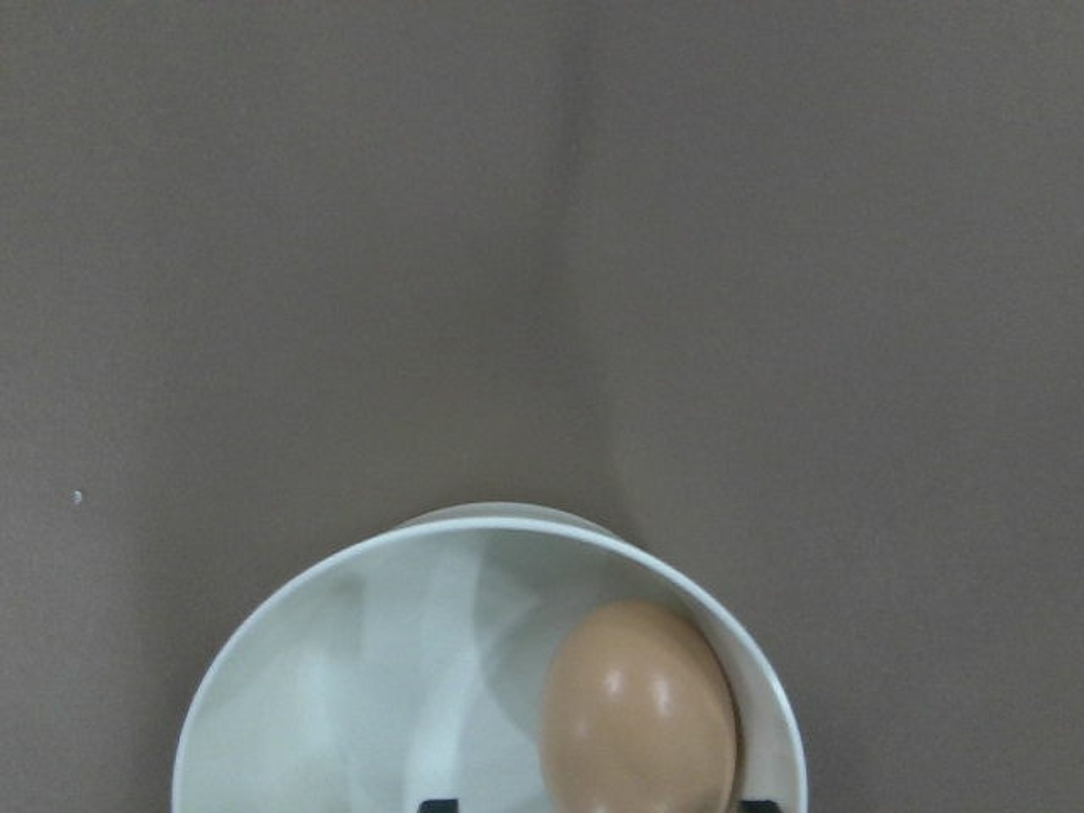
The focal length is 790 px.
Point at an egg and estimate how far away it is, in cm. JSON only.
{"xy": [637, 737], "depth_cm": 16.1}
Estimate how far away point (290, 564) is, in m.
0.188
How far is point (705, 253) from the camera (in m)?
0.175
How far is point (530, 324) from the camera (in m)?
0.177
